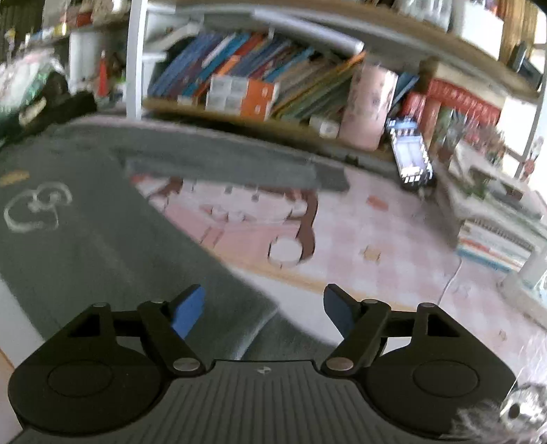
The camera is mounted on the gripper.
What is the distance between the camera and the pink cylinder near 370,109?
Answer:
16.7 inches
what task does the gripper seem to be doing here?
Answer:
handling or folding dark cloth
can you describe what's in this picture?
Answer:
a black gripper is over a dark cloth spread on a pale patterned surface, with a shelf of books and other items behind it.
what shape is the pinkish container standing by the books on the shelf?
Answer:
it's shaped like a cylinder.
